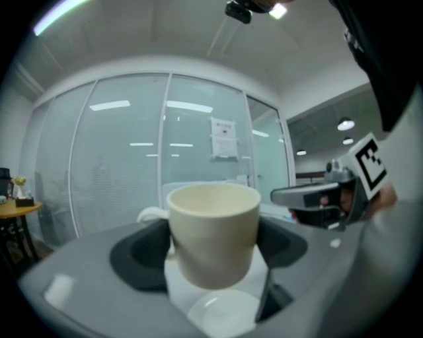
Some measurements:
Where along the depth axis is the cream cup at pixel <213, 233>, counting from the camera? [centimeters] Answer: I'd estimate 4.8 centimeters.
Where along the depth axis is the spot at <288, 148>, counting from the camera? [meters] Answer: Estimated at 1.549 meters.
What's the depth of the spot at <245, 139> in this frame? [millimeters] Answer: The spot at <245, 139> sits about 1193 millimeters away.
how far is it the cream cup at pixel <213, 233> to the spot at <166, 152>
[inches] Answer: Roughly 36.5 inches.
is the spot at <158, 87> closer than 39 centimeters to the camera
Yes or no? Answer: no
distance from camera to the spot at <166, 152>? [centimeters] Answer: 85.3 centimeters.
